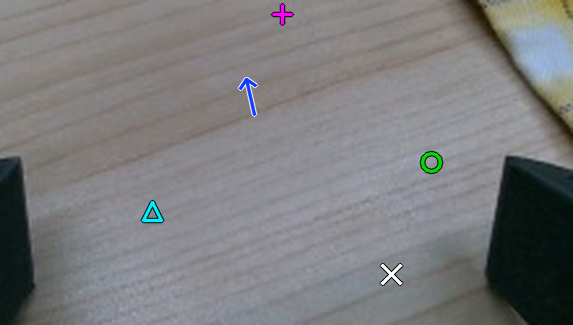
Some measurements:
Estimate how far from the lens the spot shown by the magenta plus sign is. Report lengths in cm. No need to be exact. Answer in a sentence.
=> The distance between the lens and the spot shown by the magenta plus sign is 13 centimeters.
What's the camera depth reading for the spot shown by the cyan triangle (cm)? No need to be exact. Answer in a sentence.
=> From the viewpoint of this photo, the spot shown by the cyan triangle is 11 centimeters away.
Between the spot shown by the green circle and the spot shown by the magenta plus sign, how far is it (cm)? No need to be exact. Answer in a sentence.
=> A string stretched from the spot shown by the magenta plus sign to the spot shown by the green circle would measure 5 centimeters.
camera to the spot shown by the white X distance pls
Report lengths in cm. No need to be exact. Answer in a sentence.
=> By my estimate, the spot shown by the white X is 11 centimeters from the camera.
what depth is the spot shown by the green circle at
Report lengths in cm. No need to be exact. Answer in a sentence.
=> The spot shown by the green circle is at a depth of 12 centimeters.
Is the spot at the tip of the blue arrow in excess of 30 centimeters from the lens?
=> no
